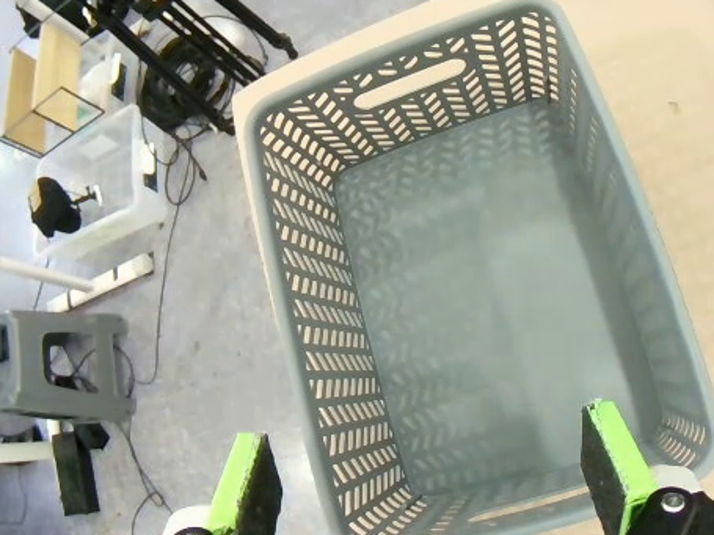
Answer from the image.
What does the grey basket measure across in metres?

roughly 0.220 metres

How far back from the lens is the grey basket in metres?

roughly 0.432 metres

